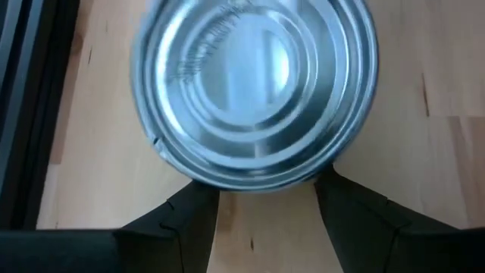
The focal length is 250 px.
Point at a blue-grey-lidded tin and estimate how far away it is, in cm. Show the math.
Location: (255, 68)
Opposite edges: (134, 95), (372, 95)
Size in the image = 372 - 134 = 238 px
Real size ~ 7.2 cm
Depth = focal length * real size / size in the image = 250 * 7.2 / 238 = 7.6 cm
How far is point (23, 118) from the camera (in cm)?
13.1
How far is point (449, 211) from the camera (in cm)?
10.2
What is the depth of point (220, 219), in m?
0.113
